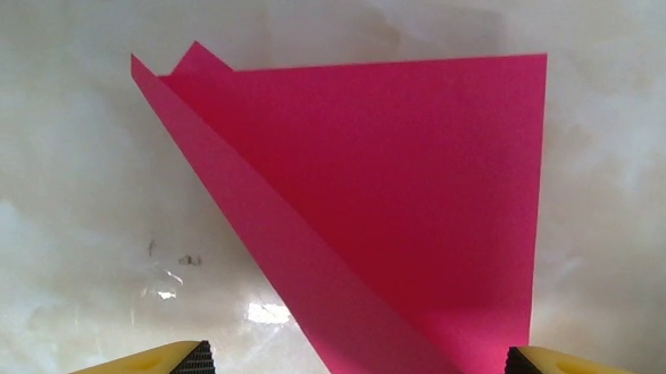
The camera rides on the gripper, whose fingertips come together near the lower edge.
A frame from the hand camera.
Along the approach vector, what's the offset from the TCP to the paper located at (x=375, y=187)? 1.3 inches.
Please tell me how far I should go up or down in the gripper's own frame to center on the paper. Up 1.0 inches.
